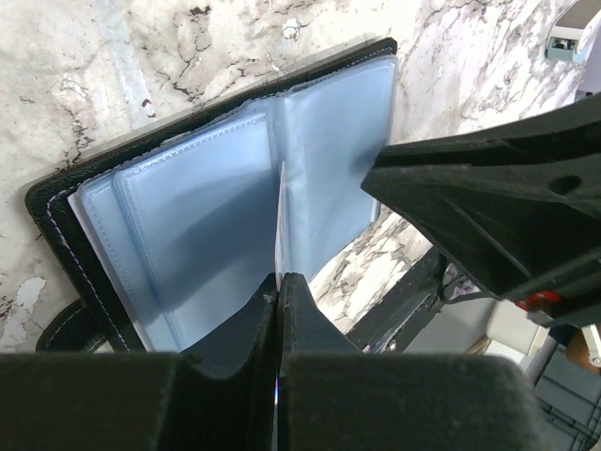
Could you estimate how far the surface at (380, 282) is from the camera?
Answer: 30.7 centimeters
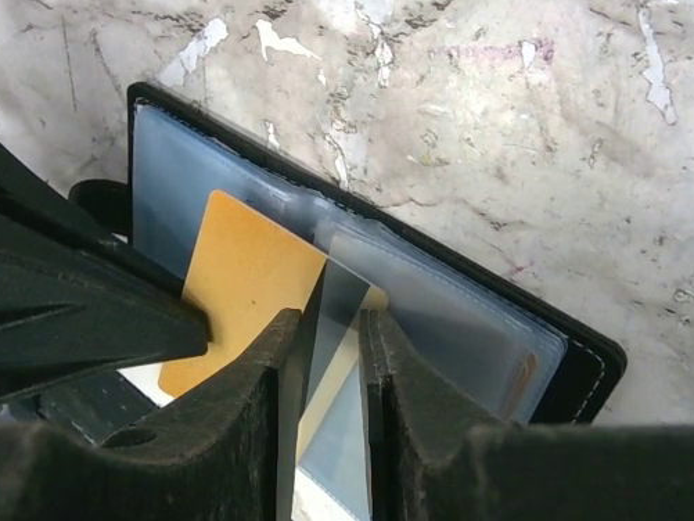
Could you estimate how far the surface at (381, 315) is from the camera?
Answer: 13.7 centimeters
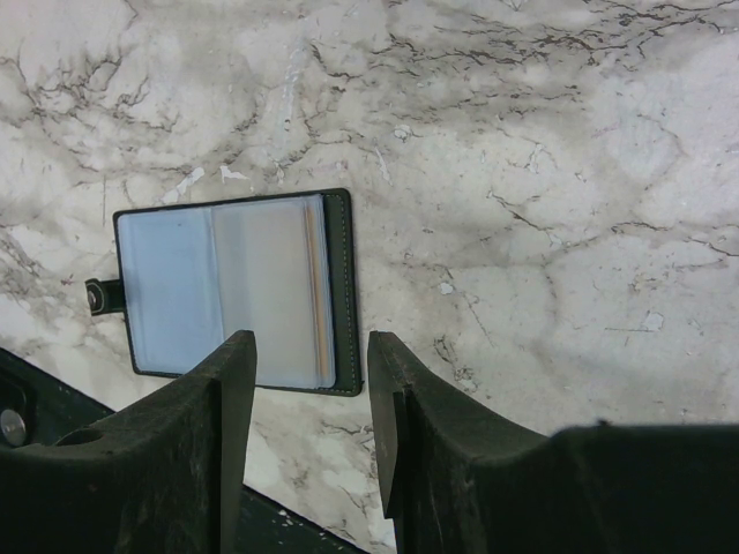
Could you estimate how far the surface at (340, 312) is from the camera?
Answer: 25.0 centimeters
